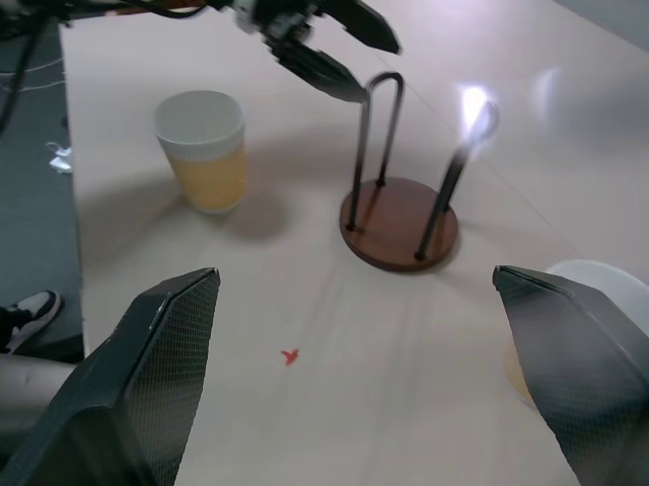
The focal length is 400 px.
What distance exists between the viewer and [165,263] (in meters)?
0.33

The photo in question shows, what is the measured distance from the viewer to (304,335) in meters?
0.29

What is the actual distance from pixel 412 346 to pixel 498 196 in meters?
0.18

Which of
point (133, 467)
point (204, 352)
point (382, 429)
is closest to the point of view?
point (133, 467)

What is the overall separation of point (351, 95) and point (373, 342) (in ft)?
0.61

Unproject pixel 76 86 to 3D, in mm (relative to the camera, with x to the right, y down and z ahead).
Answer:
(-296, -191, 481)

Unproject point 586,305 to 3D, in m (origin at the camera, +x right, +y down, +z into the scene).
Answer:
(0.049, 0.011, 0.072)

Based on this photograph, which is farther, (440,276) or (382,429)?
(440,276)

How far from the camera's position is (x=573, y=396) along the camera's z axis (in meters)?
0.07

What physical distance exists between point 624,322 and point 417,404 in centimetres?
21.7

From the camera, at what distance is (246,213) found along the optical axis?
36.1cm

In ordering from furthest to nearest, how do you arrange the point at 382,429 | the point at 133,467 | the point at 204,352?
1. the point at 382,429
2. the point at 204,352
3. the point at 133,467

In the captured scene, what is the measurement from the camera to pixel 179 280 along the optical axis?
87 millimetres

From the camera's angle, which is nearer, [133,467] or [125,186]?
[133,467]

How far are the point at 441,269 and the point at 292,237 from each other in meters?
0.13

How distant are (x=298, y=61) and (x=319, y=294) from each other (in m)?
0.17

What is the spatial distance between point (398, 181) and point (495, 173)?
4.16 inches

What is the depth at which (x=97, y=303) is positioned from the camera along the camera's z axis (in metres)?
0.30

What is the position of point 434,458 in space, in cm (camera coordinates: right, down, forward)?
(7.1, 13.3, 24.4)

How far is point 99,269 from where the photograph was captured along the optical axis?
322 mm

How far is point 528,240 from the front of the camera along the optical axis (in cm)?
35.2

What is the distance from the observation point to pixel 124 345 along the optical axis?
65 mm

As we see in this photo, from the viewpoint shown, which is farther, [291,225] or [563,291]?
[291,225]
